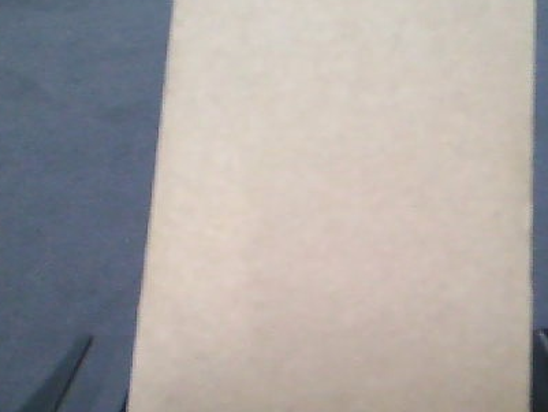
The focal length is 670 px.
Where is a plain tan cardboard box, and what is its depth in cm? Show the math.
Position in the image: (330, 392)
Endpoints: (153, 212), (529, 217)
Size in pixels = √((529 - 153)² + (217 - 212)²) = 376 px
Physical size ≈ 4.6 cm
Distance = focal length × physical size / size in pixels = 670 × 4.6 / 376 = 8.2 cm
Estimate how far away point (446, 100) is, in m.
0.082
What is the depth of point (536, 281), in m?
0.495
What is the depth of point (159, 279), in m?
0.083
